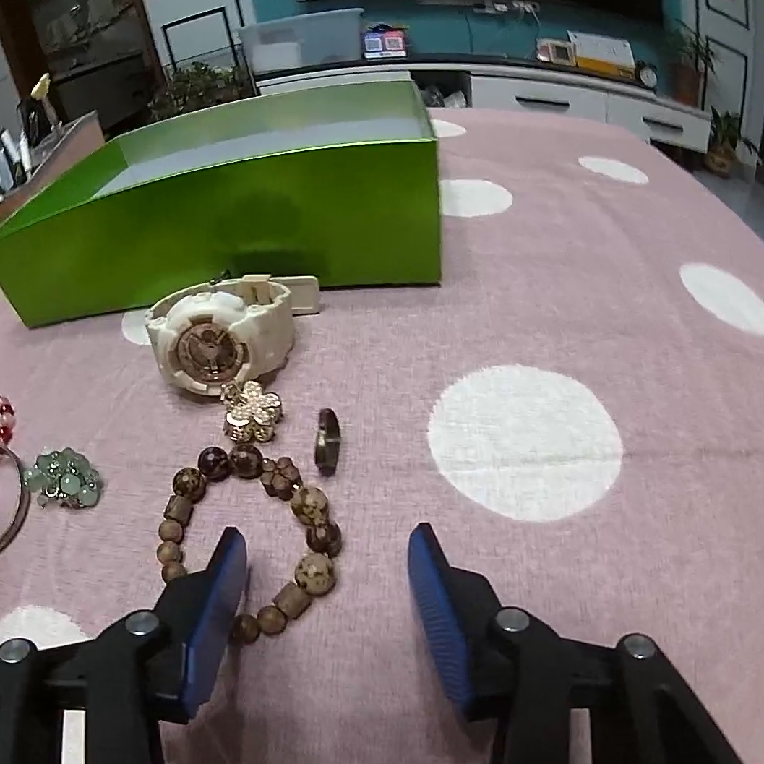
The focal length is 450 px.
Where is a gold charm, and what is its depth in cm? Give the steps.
Pixel: (251, 409)
Edge pixels: (226, 411), (281, 411)
Size in the image = 281 − 226 = 55 px
Actual size ≈ 2.0 cm
Distance from the camera = focal length × actual size ÷ size in the image = 450 × 2.0 ÷ 55 = 16.4 cm
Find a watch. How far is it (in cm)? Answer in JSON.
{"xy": [219, 334], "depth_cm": 16.0}
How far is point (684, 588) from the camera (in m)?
0.099
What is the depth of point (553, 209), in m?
0.247
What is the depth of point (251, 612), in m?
0.123
